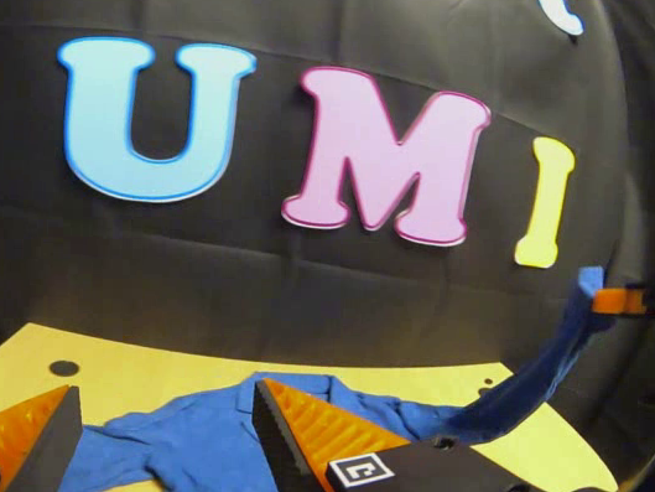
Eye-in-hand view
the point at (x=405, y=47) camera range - 65.3 cm
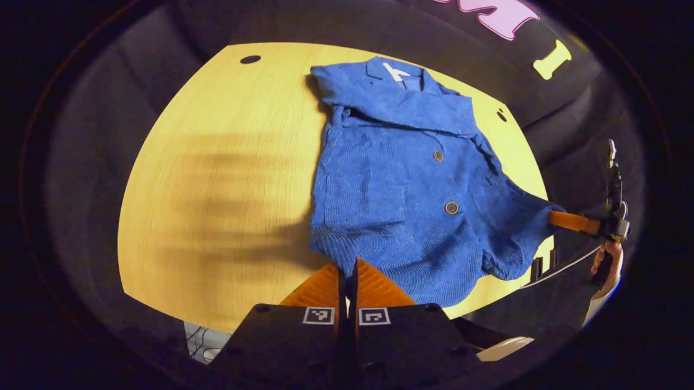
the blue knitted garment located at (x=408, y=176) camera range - 31.9 cm
